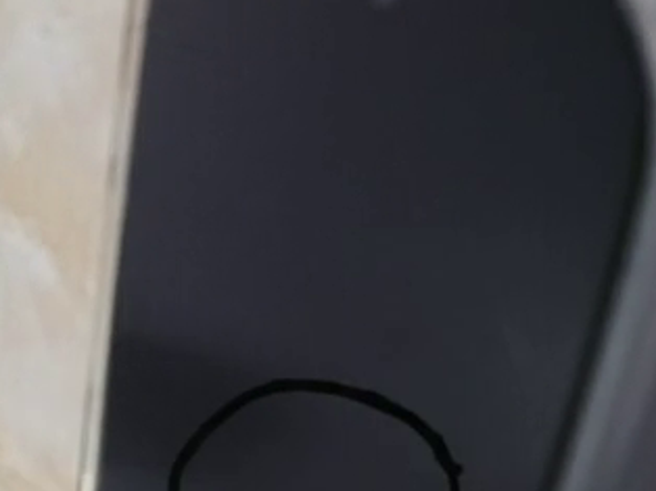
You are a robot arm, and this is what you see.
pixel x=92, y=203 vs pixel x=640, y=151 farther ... pixel x=92, y=203
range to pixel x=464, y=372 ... 0.09 metres
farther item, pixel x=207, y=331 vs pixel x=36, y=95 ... pixel x=36, y=95
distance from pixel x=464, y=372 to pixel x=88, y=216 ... 0.07 metres
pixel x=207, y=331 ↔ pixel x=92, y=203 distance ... 0.04 metres
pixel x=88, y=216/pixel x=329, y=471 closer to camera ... pixel x=329, y=471
